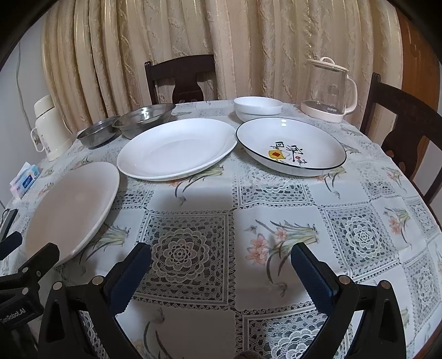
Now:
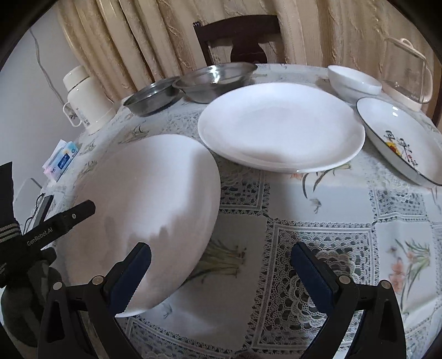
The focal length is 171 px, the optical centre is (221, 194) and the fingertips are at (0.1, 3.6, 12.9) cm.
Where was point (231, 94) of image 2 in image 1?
[147, 132]
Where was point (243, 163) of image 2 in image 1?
[141, 178]
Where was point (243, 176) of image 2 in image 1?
[139, 187]
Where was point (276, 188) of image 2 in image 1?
[157, 192]
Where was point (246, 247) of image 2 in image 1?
[130, 227]
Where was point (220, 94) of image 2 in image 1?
[140, 132]
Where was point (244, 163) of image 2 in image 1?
[142, 178]
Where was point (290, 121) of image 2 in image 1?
[186, 148]
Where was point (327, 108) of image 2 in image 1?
[218, 134]
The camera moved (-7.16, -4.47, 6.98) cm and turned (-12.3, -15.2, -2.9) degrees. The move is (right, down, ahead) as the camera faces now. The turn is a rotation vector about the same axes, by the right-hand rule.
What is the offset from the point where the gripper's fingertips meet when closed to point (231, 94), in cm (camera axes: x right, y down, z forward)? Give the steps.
Same point in image 1: (147, 132)
Lens distortion: too large to triangulate
Depth ≈ 22.2 cm
Right of the camera ≈ 1.4 cm
Down from the camera ≈ -14.9 cm
From the fingertips = (right, down, depth) − fingertips = (1.4, -14.9, 22.2) − (0.1, 3.6, 12.9) = (1.3, -18.5, 9.3) cm
Would the fingertips close on that exact spot? no
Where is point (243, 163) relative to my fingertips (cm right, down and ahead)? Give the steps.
Same point in image 1: (141, 178)
Lens distortion: too large to triangulate
Depth ≈ 13.4 cm
Right of the camera = (x − centre x) × depth ÷ focal length = (243 − 221) × 13.4 ÷ 171 = 1.7 cm
Down from the camera = (y − centre y) × depth ÷ focal length = (163 − 194) × 13.4 ÷ 171 = -2.4 cm
From the fingertips = (right, down, depth) − fingertips = (1.7, -2.4, 13.4) − (0.1, 3.6, 12.9) = (1.6, -6.0, 0.5) cm
Would the fingertips close on that exact spot? no
